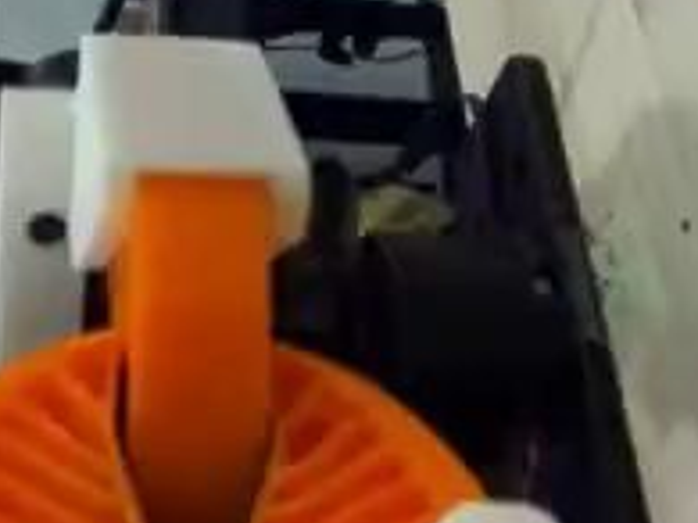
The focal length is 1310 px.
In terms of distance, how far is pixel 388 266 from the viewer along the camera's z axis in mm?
429

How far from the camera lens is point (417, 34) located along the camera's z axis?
104.4 cm

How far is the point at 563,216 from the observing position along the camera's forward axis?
45.4 cm

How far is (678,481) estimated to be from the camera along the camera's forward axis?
0.387 m

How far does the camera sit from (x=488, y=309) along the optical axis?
0.430 meters

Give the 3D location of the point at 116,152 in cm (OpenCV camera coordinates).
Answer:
(-3.9, -1.8, 21.5)

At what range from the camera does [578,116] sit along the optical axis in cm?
46.5

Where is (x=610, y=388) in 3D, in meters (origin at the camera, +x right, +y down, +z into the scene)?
(0.080, 0.040, 0.424)

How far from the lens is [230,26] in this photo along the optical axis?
3.176 feet

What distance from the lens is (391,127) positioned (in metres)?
2.398

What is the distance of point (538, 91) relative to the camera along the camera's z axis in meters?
0.480

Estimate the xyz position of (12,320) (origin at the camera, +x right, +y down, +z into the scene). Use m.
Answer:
(-0.069, 0.012, 0.261)
